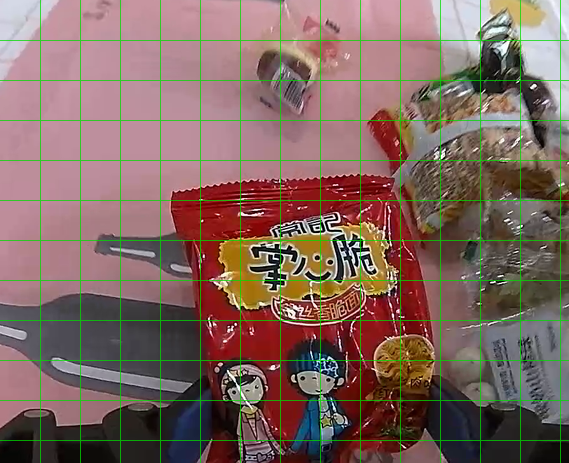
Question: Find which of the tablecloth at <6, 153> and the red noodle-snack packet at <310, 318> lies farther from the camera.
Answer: The tablecloth

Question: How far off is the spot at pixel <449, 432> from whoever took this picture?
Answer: Approx. 11.0 centimetres

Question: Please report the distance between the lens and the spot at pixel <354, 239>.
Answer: Approx. 14.4 centimetres

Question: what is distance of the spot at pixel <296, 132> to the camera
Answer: Approx. 25.5 centimetres

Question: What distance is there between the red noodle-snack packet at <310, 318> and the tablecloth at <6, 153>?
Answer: Approx. 21.0 centimetres

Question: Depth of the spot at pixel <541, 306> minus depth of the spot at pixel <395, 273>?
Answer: Approx. 5.2 centimetres

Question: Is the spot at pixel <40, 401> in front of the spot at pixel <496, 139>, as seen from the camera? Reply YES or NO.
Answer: YES

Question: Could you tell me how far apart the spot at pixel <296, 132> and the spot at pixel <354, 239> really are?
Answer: Approx. 12.5 centimetres

